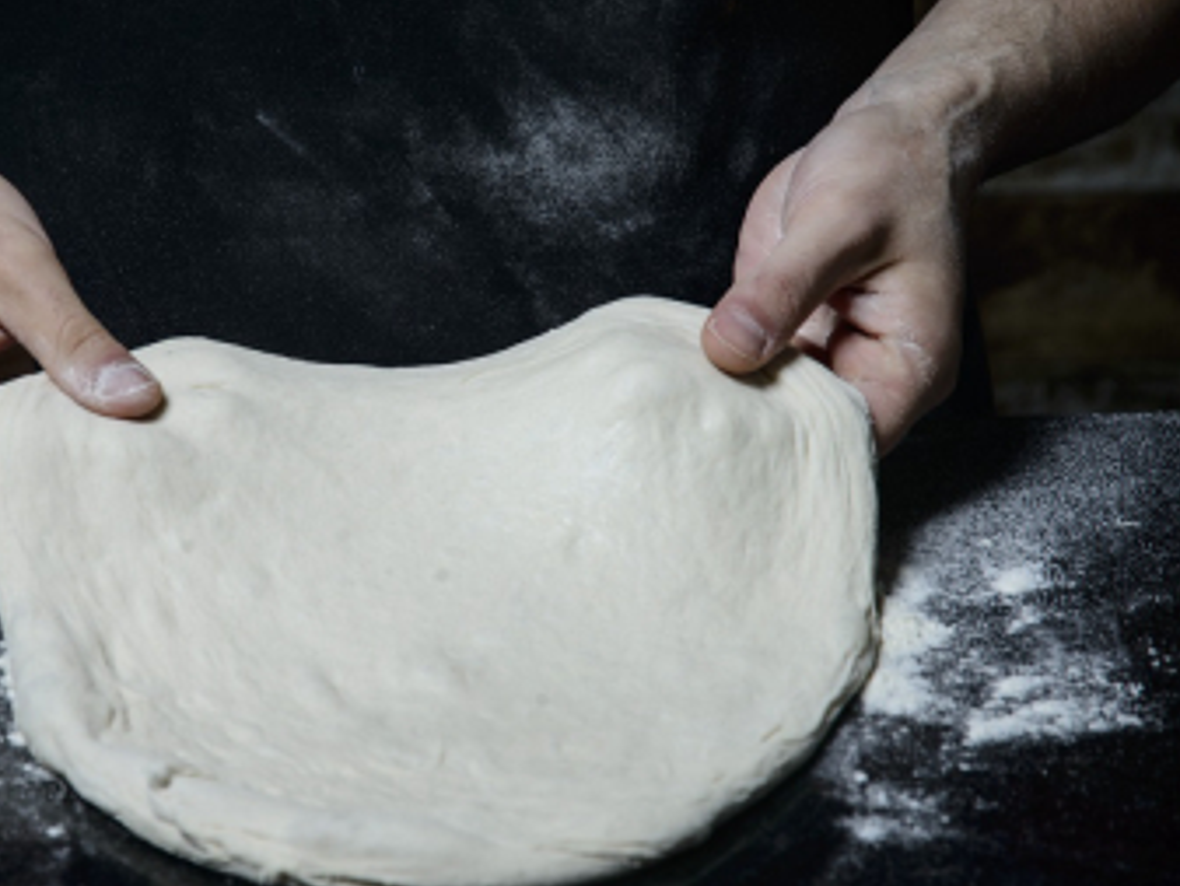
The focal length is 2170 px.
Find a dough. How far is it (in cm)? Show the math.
Pixel: (432, 600)
Endpoints: (5, 621), (866, 579)
Size in the image = √((866 - 5)² + (621 - 579)²) = 862 px
Actual size ≈ 32.0 cm
Depth = focal length · actual size / size in the image = 2170 · 32.0 / 862 = 80.6 cm
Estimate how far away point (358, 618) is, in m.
0.798
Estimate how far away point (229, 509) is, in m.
0.830
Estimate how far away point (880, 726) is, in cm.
78.0
